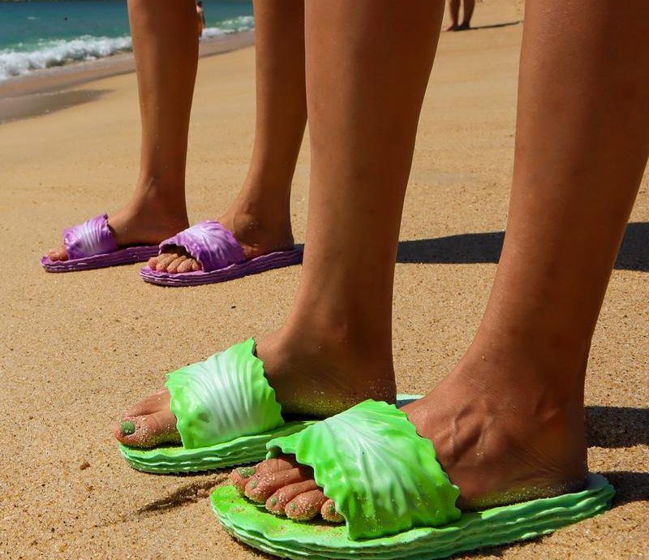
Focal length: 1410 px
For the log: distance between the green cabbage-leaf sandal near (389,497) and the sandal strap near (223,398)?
21.2 cm
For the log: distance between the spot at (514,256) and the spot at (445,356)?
38.0 cm
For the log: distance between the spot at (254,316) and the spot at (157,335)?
11.6 cm
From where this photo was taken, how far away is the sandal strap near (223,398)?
116.2 cm
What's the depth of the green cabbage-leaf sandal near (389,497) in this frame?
100.4 cm
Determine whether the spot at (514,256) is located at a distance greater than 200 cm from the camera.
no
